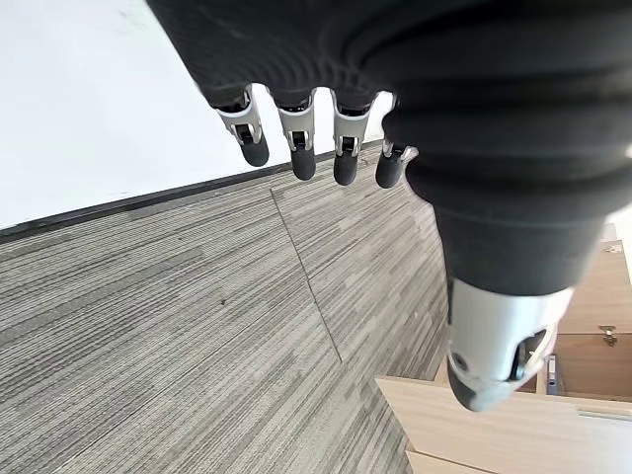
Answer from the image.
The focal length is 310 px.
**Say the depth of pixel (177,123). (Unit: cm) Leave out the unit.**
56.5

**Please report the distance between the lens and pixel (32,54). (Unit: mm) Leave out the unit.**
399

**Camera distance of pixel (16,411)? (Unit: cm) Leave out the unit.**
43.7

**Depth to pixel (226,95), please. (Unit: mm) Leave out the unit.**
102

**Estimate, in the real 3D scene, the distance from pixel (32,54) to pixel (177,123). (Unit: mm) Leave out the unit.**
205

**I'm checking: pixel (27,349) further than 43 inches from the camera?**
no

